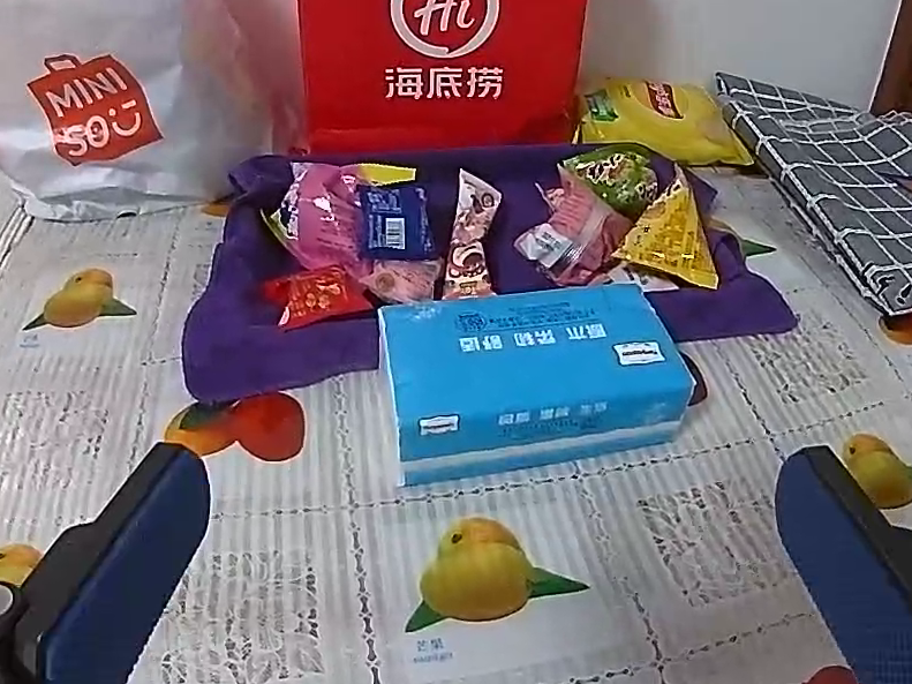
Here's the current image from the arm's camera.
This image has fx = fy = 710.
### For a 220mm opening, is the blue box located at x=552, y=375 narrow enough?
Yep

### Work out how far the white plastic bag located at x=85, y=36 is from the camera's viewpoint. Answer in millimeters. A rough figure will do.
422

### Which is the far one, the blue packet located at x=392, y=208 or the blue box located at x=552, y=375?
blue packet

